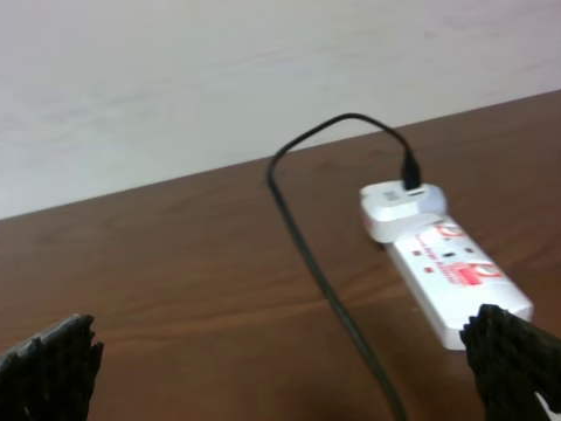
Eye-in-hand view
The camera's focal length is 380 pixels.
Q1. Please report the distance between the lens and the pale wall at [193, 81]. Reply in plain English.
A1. Approximately 55.2 centimeters.

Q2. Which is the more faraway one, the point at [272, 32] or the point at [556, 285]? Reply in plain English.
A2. The farther one is the point at [272, 32].

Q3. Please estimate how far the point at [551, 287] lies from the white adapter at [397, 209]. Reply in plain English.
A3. About 12.9 centimeters, straight-line.

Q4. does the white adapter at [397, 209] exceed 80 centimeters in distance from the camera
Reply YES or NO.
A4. NO

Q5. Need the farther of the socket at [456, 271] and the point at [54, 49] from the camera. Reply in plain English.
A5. The point at [54, 49] is more distant.

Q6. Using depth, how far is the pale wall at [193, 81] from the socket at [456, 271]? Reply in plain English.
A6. About 43.8 centimeters apart.

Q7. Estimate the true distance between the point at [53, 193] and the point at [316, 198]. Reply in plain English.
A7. That's roughly 44.2 centimeters.

